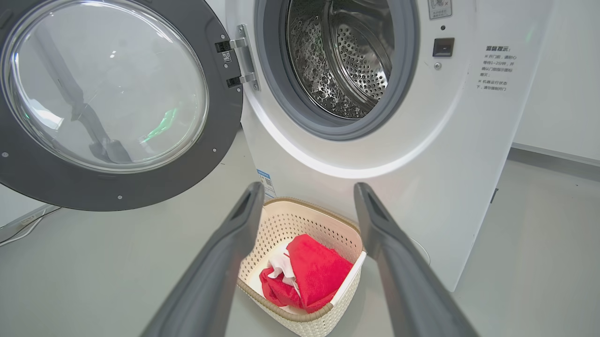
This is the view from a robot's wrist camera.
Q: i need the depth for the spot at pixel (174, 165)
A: 16.6 inches
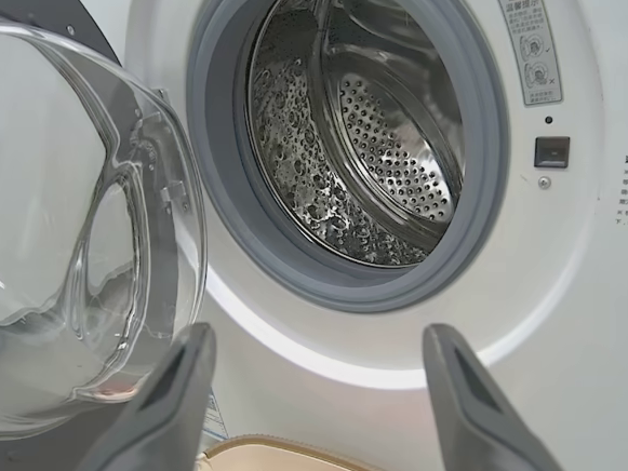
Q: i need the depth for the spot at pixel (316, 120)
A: 17.6 inches
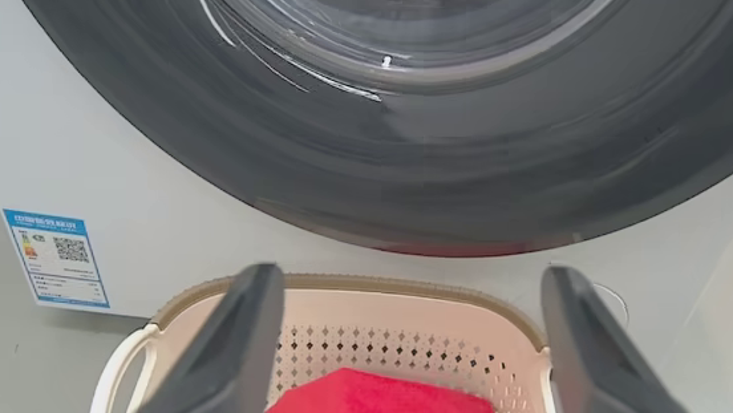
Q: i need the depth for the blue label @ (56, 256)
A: 19.9 inches
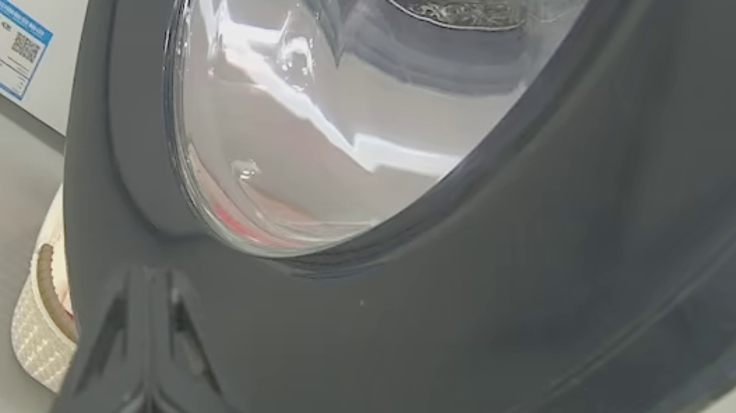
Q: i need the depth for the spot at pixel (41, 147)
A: 22.1 inches
